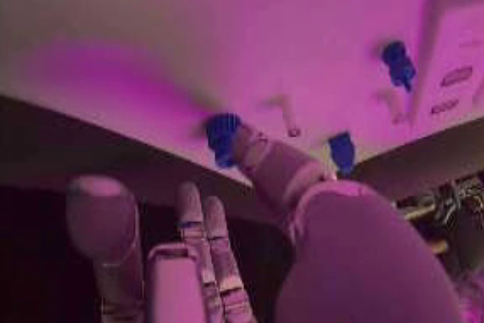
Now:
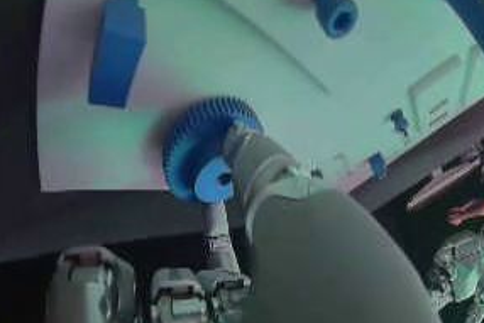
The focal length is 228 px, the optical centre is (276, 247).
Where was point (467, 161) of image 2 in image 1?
[422, 204]
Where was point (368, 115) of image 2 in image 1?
[347, 13]
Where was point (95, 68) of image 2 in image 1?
moved
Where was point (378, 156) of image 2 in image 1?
[344, 140]
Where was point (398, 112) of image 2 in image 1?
[400, 48]
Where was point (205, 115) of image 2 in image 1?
moved
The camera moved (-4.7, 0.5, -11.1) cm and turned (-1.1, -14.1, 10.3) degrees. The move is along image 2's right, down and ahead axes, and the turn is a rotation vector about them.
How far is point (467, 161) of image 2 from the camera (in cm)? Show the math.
Same point in image 1: (422, 204)
Lens distortion: too large to triangulate
Depth by eye ≈ 116.2 cm
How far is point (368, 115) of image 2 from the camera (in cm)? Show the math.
Same point in image 1: (347, 13)
Lens distortion: too large to triangulate
Depth by eye ≈ 17.6 cm
